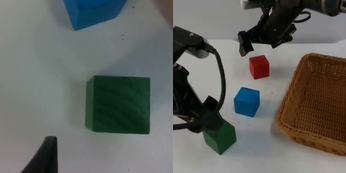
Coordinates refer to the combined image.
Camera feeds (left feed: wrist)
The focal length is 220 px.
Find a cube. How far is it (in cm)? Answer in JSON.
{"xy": [118, 104], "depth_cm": 19.2}
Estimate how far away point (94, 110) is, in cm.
19.2
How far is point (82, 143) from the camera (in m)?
0.237
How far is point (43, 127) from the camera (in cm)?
23.9
